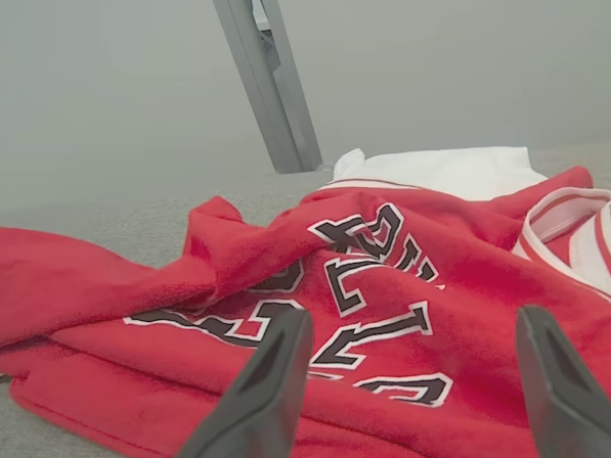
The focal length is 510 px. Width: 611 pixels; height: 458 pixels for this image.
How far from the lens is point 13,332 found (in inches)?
9.26

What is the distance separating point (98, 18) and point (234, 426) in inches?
27.77

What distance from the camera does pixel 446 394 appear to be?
0.163m

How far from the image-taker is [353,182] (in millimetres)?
294

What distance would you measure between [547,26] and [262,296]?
18.57 inches

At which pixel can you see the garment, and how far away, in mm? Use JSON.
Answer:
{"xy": [407, 351], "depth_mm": 181}

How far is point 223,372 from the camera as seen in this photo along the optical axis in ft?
0.603

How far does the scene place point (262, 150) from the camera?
0.715 m

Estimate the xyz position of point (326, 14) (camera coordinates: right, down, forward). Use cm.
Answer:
(2.6, -24.2, 60.2)

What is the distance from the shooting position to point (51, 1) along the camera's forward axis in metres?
0.687

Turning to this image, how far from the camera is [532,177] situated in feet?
0.912

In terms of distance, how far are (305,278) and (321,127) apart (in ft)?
1.561

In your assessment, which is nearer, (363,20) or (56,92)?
(363,20)

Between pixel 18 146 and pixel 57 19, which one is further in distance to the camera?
pixel 18 146

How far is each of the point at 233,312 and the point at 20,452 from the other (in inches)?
3.68

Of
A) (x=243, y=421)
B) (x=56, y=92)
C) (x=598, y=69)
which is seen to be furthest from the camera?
(x=56, y=92)

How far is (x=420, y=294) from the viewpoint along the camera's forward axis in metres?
0.177

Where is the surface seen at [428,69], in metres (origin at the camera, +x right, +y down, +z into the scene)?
(0.142, -0.187, 0.593)
